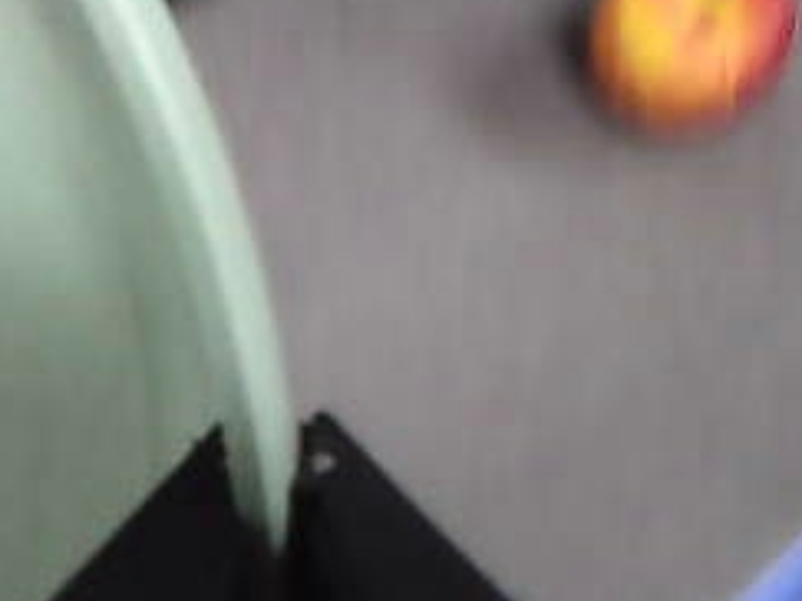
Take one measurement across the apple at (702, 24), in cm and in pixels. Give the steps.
Physical size: about 7.3 cm
Endpoints: (592, 24), (793, 24)
Size in the image = 793 - 592 = 201 px
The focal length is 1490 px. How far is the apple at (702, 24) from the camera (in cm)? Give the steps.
Distance = focal length * physical size / size in the image = 1490 * 7.3 / 201 = 54.1 cm
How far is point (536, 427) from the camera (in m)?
0.52
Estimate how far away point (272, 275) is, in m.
0.55
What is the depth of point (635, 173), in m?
0.58
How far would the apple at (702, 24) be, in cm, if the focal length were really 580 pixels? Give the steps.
Distance = focal length * physical size / size in the image = 580 * 7.3 / 201 = 21.1 cm
